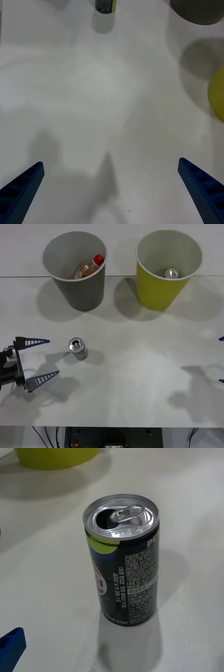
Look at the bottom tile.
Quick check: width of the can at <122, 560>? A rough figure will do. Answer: 5 cm
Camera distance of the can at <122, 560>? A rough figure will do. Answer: 18 cm
